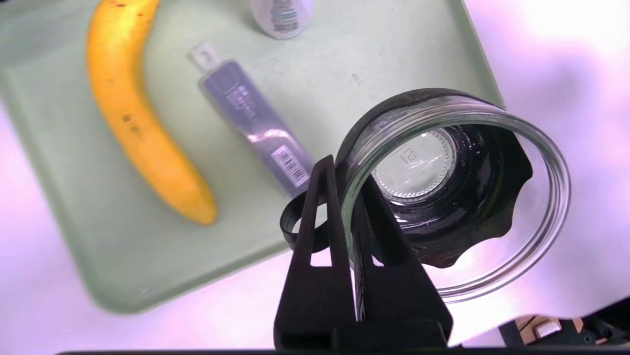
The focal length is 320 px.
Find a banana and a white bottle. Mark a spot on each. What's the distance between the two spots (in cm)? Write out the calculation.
Banana: at (121, 25), depth ≈ 23.2 cm
White bottle: at (281, 15), depth ≈ 22.9 cm
Gap in the image plane ≈ 11.9 cm
Depth gap = 23.2 - 22.9 = 0.3 cm
Total distance = √(gap in the image plane² + depth gap²) = √(11.9² + 0.3²) = 11.9 cm
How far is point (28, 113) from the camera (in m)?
0.258
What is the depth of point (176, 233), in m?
0.266
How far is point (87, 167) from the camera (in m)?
0.261
